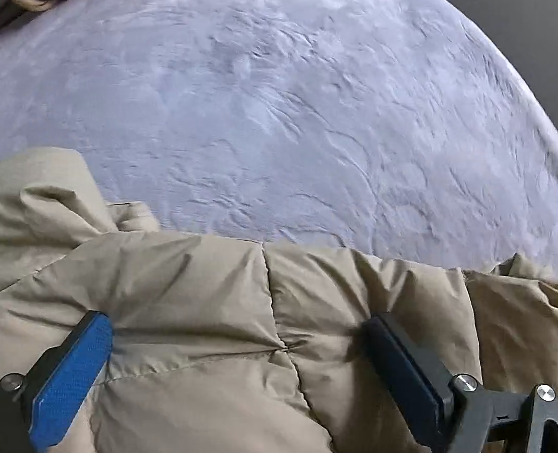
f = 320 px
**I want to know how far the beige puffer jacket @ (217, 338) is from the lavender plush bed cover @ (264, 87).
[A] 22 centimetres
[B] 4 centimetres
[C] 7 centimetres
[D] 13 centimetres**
A

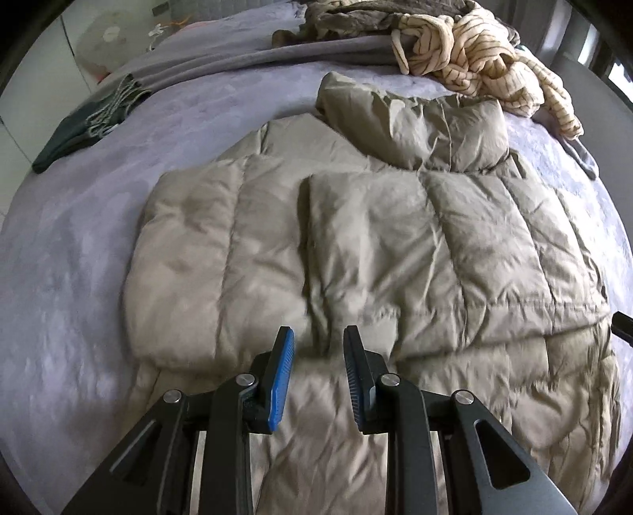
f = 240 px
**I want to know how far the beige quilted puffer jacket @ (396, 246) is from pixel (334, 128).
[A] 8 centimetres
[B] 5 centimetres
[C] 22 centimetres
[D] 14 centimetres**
D

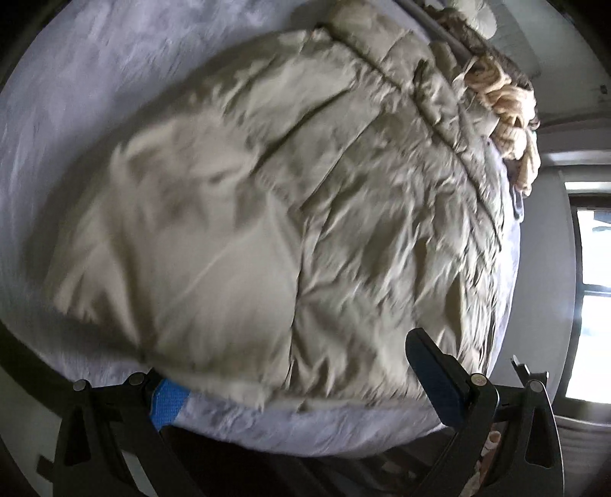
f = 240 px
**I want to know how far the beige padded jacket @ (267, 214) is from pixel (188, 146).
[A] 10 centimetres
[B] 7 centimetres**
B

